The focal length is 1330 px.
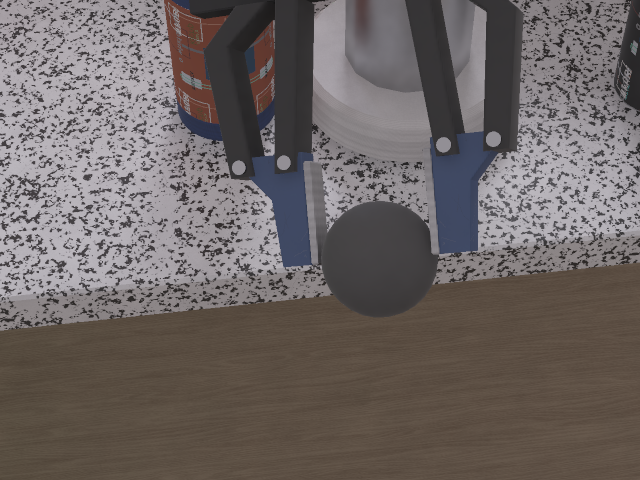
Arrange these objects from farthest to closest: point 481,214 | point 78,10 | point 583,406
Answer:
point 583,406
point 78,10
point 481,214

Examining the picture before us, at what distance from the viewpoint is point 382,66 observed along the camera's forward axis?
0.778 m

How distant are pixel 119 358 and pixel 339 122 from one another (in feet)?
3.521

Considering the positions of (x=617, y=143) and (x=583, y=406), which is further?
(x=583, y=406)

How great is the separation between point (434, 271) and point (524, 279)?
4.911 feet

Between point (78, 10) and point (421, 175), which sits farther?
point (78, 10)

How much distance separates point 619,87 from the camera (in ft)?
2.704

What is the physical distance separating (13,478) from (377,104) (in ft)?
3.502

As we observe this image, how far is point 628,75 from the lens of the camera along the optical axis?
31.86 inches

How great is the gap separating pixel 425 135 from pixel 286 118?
374 millimetres

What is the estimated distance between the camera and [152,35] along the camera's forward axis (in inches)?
34.38

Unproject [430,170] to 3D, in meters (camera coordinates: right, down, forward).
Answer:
(0.033, -0.021, 0.401)

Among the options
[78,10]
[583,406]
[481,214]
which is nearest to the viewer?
[481,214]

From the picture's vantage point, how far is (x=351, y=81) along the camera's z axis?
79.4cm

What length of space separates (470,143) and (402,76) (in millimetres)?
388

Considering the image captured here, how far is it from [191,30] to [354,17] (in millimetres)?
95

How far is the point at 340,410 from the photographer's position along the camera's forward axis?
1746mm

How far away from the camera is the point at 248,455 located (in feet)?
5.591

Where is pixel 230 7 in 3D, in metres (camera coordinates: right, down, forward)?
(-0.028, -0.073, 0.421)

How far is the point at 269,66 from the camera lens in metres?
0.789

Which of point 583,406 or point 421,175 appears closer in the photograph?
point 421,175

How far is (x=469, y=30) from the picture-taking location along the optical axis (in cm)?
78.0

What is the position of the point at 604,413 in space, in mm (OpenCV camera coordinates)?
(372, 227, 1740)
